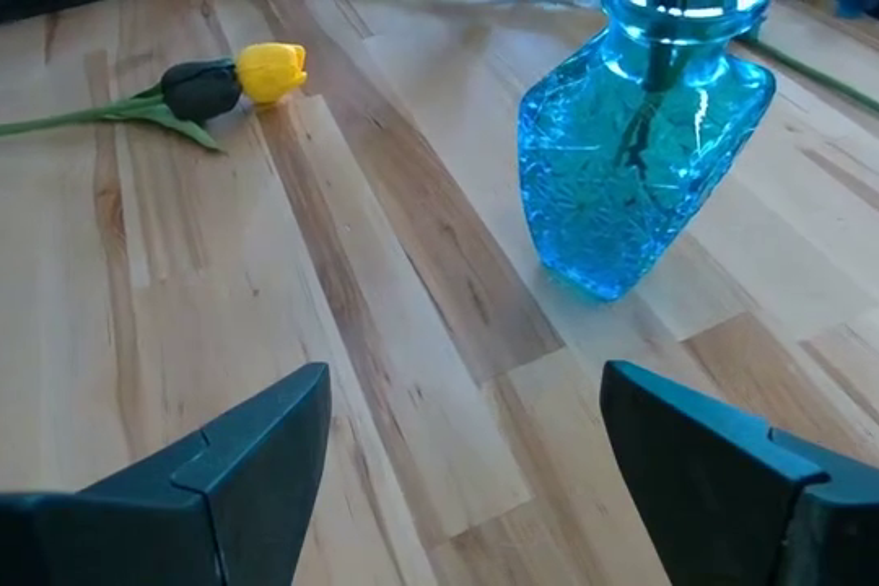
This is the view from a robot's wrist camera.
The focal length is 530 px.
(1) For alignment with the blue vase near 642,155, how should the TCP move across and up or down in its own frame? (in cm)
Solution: right by 5.8cm and up by 3.9cm
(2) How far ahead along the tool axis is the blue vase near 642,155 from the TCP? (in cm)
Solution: 7.6cm
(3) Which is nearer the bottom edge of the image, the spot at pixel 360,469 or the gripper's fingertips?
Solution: the spot at pixel 360,469
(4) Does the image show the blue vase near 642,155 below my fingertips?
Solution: no
